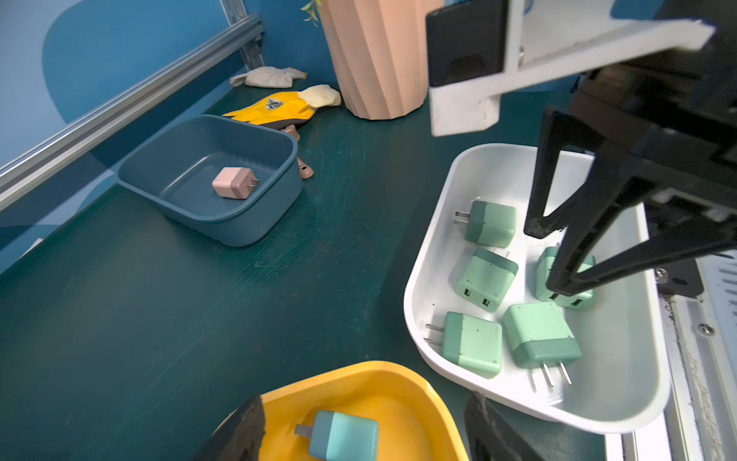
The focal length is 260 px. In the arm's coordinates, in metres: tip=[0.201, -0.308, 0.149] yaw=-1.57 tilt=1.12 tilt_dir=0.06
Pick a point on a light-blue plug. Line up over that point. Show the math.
Light-blue plug: pixel (344, 435)
Where the gripper would land: (384, 423)
Offset right in the image ≈ -0.025 m
Offset up in the image ≈ -0.008 m
Image right, in the arm's axes = (cos(yaw), sin(yaw)) = (cos(-1.57), sin(-1.57)) = (0.001, -1.000)
Image up, in the arm's axes = (-sin(yaw), cos(yaw)) = (1.000, 0.001)
Move = offset right × image right + offset up × image up = -0.025 × (0.001, -1.000) + (-0.008) × (1.000, 0.001) = (-0.008, 0.025) m
Target = tip + move = (0.201, -0.308) + (-0.008, 0.025) = (0.193, -0.283) m
Distance to move = √((-0.008)² + 0.025²) = 0.026 m
Lined up before moving (within 0.02 m)? 0.026 ≥ 0.02, so no
